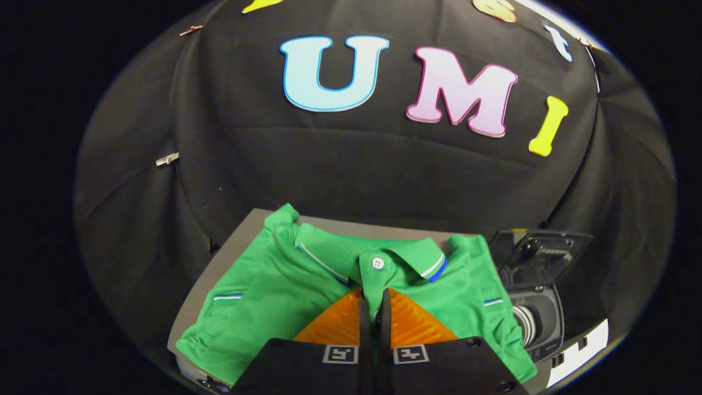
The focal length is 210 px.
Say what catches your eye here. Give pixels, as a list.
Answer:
- collar (378, 263)
- open washing machine (535, 317)
- green polo shirt (271, 288)

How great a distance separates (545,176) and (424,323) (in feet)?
3.36

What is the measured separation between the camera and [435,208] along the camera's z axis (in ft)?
2.65

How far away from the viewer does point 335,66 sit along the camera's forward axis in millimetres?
493

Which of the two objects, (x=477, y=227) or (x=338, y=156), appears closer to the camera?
(x=338, y=156)

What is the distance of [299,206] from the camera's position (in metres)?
0.83

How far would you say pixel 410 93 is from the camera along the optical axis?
550 mm

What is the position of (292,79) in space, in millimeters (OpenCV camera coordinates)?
(-188, -405, 514)

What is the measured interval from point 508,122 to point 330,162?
67.3cm

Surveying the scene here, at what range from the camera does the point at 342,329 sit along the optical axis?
9.1 cm

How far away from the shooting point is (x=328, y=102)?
566mm

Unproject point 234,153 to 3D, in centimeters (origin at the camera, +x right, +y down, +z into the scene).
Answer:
(-44.0, -19.2, 68.0)

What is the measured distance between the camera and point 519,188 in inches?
27.52

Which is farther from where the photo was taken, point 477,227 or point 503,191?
point 477,227

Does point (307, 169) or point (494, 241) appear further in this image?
point (307, 169)

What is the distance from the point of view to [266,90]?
0.53 meters

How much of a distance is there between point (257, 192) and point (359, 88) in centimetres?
57.8

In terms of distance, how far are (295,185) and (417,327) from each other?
0.73 meters
